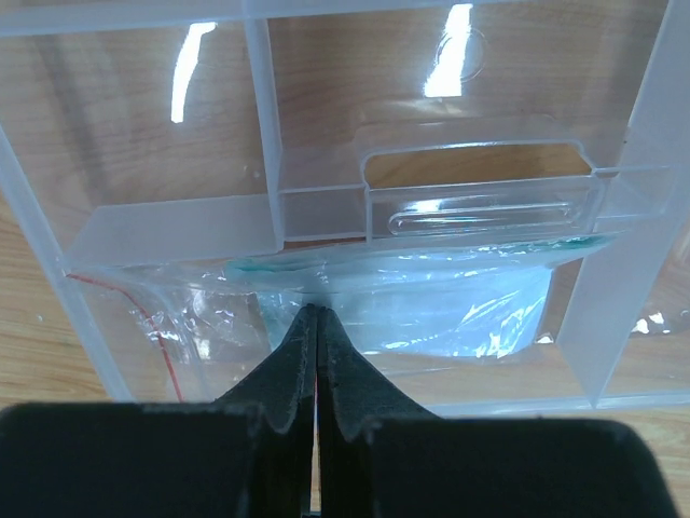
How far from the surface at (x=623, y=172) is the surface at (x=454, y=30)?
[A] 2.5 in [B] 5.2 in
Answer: A
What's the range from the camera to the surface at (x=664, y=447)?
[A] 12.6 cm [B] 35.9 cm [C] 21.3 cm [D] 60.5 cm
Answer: C
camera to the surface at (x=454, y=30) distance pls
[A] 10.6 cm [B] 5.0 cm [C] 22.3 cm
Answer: A
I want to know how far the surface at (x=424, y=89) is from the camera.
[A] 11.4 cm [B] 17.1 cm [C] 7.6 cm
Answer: A
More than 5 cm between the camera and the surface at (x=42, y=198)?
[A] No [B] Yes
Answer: B
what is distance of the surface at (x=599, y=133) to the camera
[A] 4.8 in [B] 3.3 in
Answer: A
